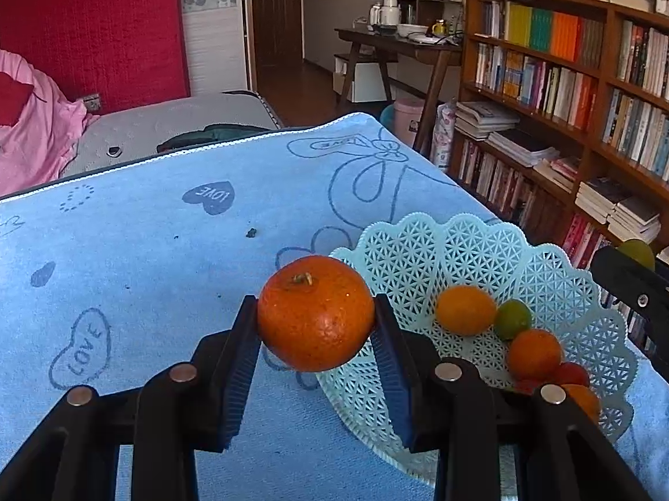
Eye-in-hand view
(1) does moving the orange mandarin to the pale lattice fruit basket @ (x=441, y=249) mean bringing it closer to the camera or farther from the camera?
Solution: farther
(2) From what you can see, is the orange mandarin too wide to fit between fingers opened to 0.8 inches?
Solution: yep
(3) Is the pale lattice fruit basket @ (x=441, y=249) on the right-hand or left-hand side of the blue patterned cloth @ (x=86, y=266) in this picture?
Solution: right
(4) Which direction, right or left, would a robot push the orange mandarin to get it to the blue patterned cloth @ (x=86, y=266)?
Solution: left
(5) To be at the orange mandarin, must the blue patterned cloth @ (x=86, y=266) go farther from the camera or closer to it?
Solution: closer
